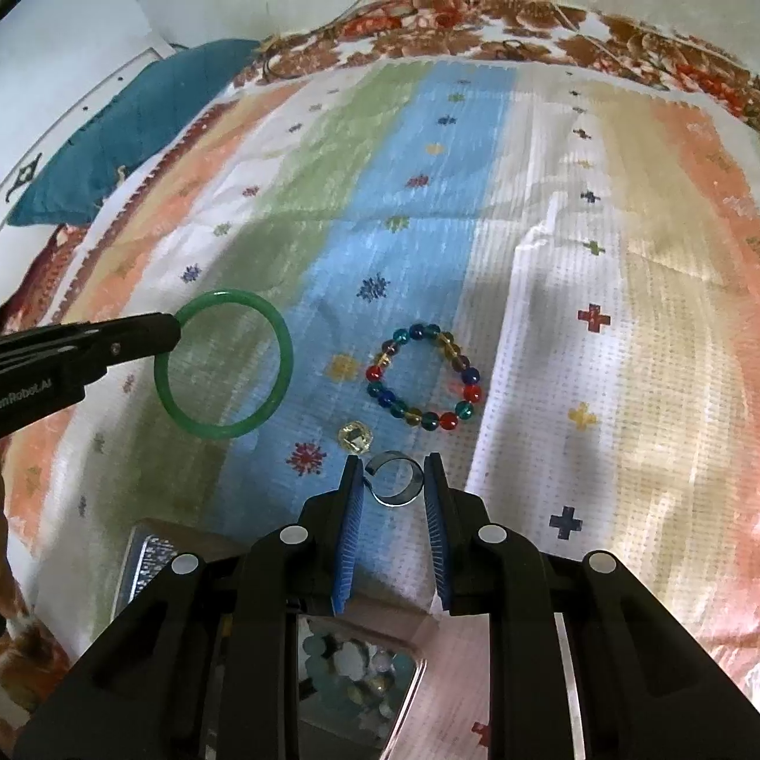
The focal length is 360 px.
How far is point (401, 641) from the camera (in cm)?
9.8
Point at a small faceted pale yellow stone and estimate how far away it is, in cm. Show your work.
Location: (353, 435)
Edge pixels: (341, 426), (370, 448)
Apparent size = √((370 - 341)² + (448 - 426)²) = 36 px
True size ≈ 2.1 cm
Distance = focal length · true size / apparent size = 360 · 2.1 / 36 = 21.0 cm
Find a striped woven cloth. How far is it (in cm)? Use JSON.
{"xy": [634, 349], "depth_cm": 17.5}
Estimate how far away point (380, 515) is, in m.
0.176
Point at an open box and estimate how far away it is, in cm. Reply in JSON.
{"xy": [353, 672], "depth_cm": 13.8}
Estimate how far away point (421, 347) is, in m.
0.208
